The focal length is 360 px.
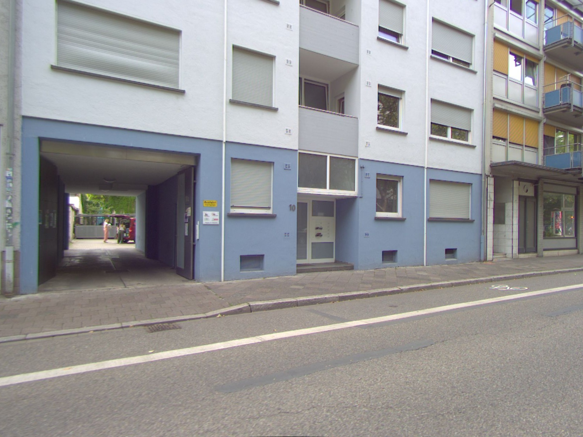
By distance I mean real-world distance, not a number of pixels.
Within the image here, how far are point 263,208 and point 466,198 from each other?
28.7 feet

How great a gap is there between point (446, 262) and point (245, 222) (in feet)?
25.8

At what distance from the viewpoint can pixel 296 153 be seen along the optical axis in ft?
33.8

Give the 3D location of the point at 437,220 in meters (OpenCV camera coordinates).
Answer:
(5.29, 0.07, 13.01)

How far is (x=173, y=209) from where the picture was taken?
1106 centimetres

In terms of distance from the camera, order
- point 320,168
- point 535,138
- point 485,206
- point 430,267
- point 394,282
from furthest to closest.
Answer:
point 535,138, point 485,206, point 430,267, point 320,168, point 394,282

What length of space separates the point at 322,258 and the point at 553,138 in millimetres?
15905

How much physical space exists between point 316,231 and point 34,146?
25.2ft

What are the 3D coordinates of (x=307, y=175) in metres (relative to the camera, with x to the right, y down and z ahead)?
(0.44, -1.16, 10.20)

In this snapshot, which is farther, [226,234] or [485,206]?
[485,206]

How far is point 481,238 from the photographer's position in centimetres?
1435

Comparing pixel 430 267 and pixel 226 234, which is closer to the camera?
pixel 226 234

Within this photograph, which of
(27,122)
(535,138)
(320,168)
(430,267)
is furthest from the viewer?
(535,138)

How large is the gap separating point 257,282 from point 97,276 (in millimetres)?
4019

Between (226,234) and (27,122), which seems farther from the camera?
(226,234)

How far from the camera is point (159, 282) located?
26.4 ft

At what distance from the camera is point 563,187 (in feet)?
59.0

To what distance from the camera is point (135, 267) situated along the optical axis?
1048cm

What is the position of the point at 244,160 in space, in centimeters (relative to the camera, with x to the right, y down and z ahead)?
(-122, -145, 935)

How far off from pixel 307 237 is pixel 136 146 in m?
5.72

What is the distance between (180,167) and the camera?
30.8 ft

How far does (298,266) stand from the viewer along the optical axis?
33.7 ft

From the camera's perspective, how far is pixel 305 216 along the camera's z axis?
457 inches
